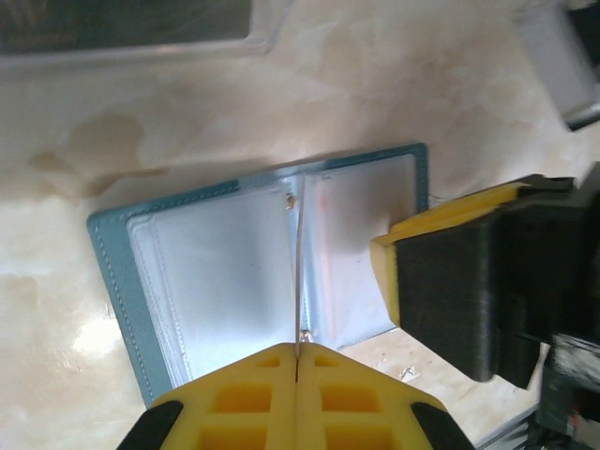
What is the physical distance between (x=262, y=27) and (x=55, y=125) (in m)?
0.084

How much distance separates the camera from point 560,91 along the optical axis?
0.101 metres

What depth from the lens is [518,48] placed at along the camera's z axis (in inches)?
7.66

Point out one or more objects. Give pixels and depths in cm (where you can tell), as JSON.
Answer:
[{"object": "thin credit card", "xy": [296, 272], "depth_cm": 17.1}, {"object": "clear plastic tray", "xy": [131, 28]}]

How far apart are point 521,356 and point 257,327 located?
107 mm

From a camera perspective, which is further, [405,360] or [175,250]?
[405,360]

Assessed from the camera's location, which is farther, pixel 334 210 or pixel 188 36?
pixel 334 210

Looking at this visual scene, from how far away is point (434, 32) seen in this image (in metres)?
0.173

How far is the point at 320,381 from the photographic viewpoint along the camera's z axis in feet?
0.233

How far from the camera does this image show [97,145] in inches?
5.27

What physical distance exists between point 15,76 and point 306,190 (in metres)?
0.112

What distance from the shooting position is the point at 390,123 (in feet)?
0.583

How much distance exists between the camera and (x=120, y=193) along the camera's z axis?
5.57 inches

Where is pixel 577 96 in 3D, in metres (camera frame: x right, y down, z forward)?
(0.076, -0.036, 0.098)

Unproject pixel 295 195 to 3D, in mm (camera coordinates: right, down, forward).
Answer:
(1, -15, 165)

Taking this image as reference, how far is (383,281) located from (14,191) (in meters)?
0.142

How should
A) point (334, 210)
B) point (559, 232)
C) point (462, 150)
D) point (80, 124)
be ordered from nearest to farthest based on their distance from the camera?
point (559, 232) < point (80, 124) < point (334, 210) < point (462, 150)

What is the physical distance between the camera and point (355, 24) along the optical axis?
15.7 cm
